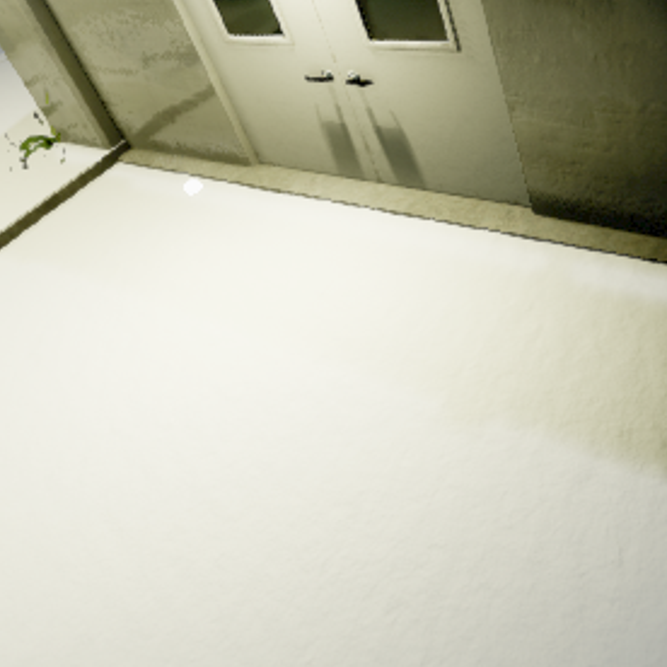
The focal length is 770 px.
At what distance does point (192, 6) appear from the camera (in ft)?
20.5

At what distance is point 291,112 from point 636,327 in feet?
11.4

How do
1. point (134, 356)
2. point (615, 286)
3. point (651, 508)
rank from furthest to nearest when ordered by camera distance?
point (134, 356) → point (615, 286) → point (651, 508)

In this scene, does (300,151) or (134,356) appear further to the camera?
(300,151)

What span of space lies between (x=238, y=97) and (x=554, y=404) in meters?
4.08

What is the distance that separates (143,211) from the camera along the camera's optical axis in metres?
7.52

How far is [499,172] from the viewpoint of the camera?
17.9 feet

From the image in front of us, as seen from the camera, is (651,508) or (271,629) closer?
(651,508)

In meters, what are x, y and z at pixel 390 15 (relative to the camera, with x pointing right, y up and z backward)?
(0.38, 2.18, -4.99)

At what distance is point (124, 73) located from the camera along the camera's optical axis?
7529mm

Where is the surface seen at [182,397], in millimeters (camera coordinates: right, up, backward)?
(-957, -358, -5471)

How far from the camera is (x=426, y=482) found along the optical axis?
431 cm

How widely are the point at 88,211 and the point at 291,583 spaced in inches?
194

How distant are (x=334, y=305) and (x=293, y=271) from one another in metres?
0.61

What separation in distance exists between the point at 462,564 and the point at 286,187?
12.9 feet

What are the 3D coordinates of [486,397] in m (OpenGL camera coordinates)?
(0.90, -0.34, -4.53)

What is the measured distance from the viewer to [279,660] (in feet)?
13.1

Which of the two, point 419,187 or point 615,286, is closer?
point 615,286

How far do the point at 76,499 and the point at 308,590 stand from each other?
1751mm

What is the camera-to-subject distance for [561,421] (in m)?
4.23

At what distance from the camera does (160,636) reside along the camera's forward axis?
14.2 feet

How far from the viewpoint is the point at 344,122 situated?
6.12m

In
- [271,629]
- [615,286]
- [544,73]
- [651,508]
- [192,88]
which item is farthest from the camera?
[192,88]
